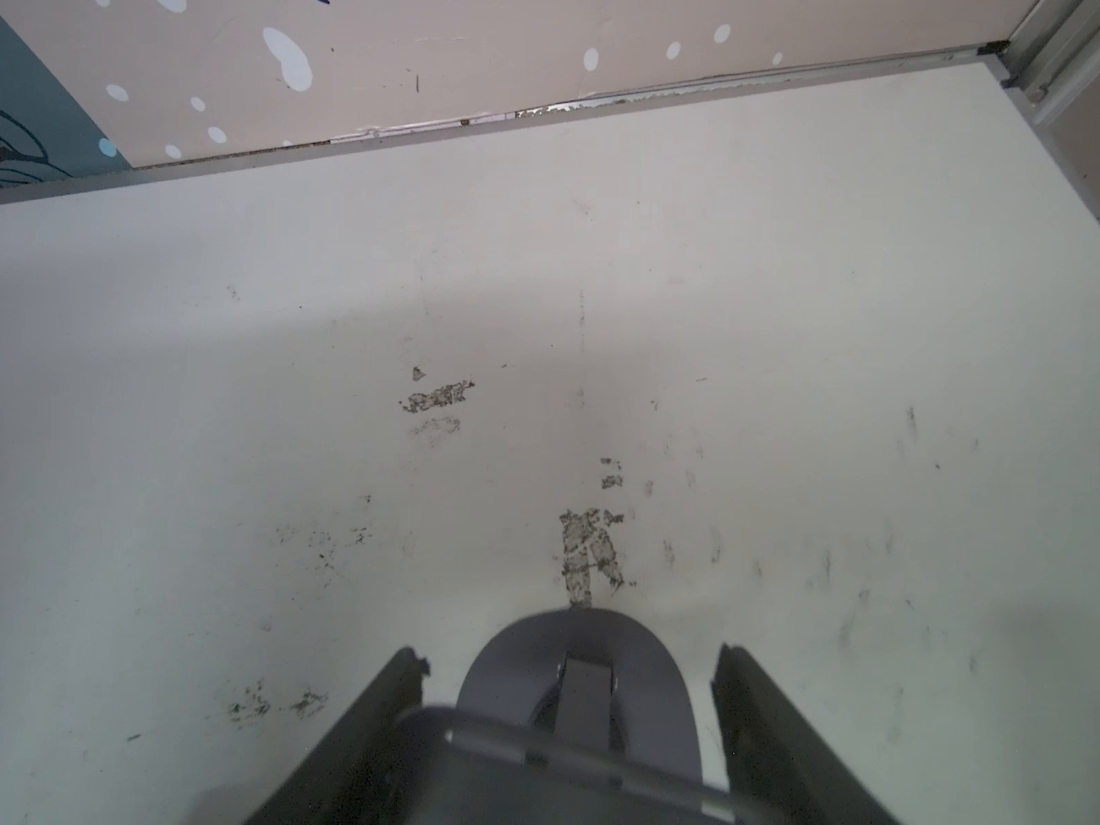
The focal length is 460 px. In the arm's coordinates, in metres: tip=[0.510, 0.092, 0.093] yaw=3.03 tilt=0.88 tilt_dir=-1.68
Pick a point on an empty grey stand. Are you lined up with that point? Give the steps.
Empty grey stand: pixel (579, 643)
Where the gripper would land if lowered straight down: (572, 653)
Offset right in the image ≈ 0.003 m
Offset up in the image ≈ 0.003 m
Image right, in the arm's axes = (cos(yaw), sin(yaw)) = (cos(3.03), sin(3.03)) = (-0.994, 0.111)
Image up, in the arm's axes = (-sin(yaw), cos(yaw)) = (-0.111, -0.994)
Move = offset right * image right + offset up * image up = 0.003 * (-0.994, 0.111) + 0.003 * (-0.111, -0.994) = (-0.003, -0.003) m
Goal = tip + move = (0.510, 0.092) + (-0.003, -0.003) = (0.507, 0.089) m
Length of the move = sqrt((-0.003)^2 + (-0.003)^2) = 0.004 m
Lined up (within 0.02 m)? 0.004 < 0.02, so yes
